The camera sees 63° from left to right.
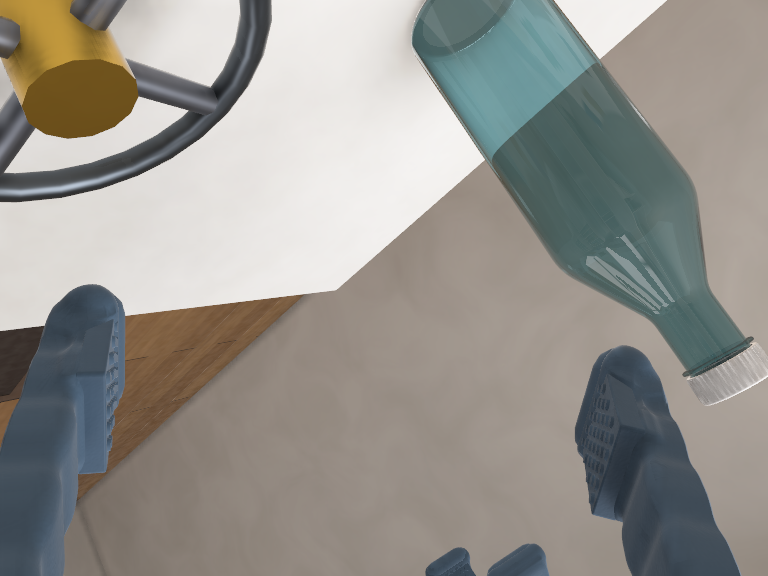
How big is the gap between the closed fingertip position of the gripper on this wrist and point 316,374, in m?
3.003

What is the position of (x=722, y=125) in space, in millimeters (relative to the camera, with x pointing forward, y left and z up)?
(2037, -1091, 524)

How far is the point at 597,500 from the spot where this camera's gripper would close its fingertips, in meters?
0.068

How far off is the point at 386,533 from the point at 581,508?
972 millimetres

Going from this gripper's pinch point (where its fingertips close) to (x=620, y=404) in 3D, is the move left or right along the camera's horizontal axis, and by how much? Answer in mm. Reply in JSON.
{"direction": "right", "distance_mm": 62}

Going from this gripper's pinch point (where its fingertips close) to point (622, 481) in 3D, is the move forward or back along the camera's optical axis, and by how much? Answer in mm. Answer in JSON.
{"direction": "back", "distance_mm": 31}

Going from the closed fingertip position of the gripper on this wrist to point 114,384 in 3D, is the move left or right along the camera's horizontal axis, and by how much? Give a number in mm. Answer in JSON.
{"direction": "left", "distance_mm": 59}

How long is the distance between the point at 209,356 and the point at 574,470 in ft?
6.061

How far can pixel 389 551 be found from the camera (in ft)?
9.681

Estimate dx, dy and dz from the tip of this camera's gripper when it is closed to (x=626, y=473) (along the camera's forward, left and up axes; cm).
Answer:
(-3.2, -6.1, -2.0)

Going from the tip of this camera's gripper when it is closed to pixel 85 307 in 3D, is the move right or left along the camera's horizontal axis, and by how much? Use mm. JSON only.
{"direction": "left", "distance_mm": 65}

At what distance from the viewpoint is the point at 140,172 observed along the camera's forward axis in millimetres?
276

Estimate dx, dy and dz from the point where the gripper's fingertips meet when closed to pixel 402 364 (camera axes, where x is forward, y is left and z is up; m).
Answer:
(2.654, -0.089, -0.321)

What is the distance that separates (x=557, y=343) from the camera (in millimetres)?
2408

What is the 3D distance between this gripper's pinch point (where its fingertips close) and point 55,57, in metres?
0.130

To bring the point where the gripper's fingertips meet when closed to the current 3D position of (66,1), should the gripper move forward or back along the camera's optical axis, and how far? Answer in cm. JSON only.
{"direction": "forward", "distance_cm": 2.4}

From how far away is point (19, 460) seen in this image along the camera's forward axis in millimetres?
105

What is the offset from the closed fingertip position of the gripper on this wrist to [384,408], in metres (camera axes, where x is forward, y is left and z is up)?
(2.730, -0.008, -0.532)

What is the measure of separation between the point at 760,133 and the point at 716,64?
265mm

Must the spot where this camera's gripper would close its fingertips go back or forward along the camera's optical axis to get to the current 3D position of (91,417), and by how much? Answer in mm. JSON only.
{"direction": "back", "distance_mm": 43}
